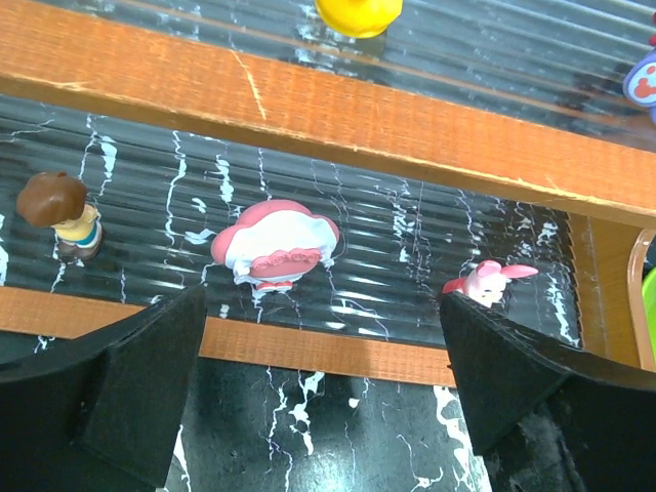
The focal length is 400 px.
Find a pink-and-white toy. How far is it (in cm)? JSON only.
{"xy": [279, 240], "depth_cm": 16.8}
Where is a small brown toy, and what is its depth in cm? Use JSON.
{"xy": [51, 200], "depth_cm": 16.2}
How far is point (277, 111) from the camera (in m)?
0.092
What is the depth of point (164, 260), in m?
0.230
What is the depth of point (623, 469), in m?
0.063
